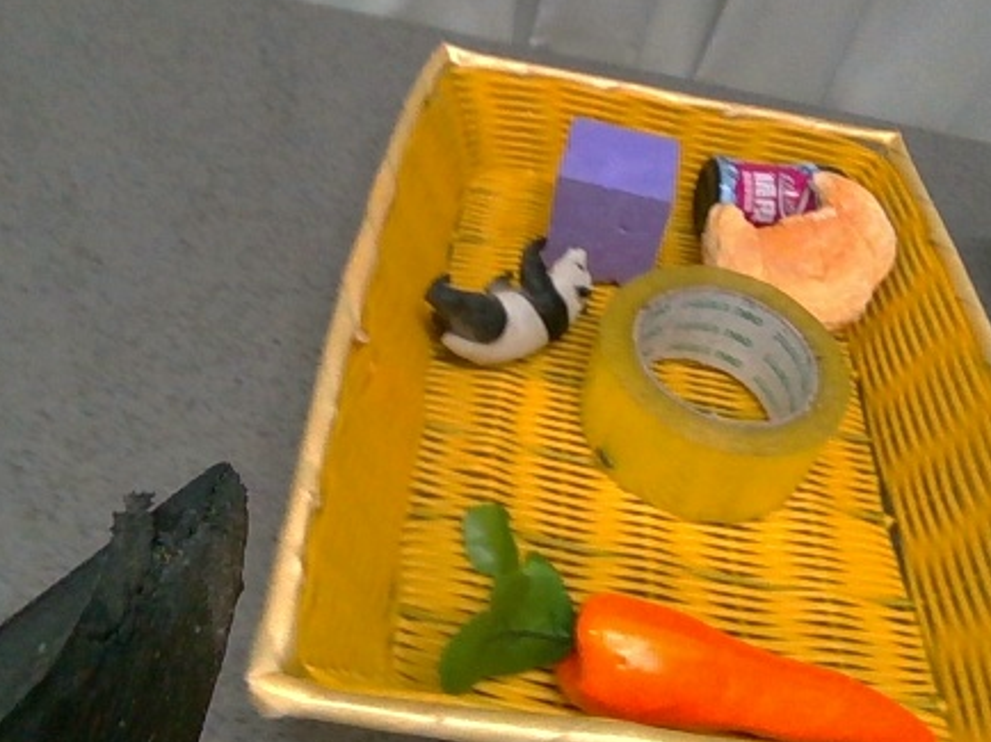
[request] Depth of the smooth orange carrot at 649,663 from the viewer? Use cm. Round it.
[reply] I'd estimate 30 cm.
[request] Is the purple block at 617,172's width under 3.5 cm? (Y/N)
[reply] N
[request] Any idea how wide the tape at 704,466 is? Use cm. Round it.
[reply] That'd be about 10 cm.
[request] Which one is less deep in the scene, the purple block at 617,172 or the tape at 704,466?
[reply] The tape is nearer.
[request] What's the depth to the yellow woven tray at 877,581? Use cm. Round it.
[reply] Estimated at 38 cm.
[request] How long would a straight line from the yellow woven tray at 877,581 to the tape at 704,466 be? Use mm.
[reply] roughly 96 mm
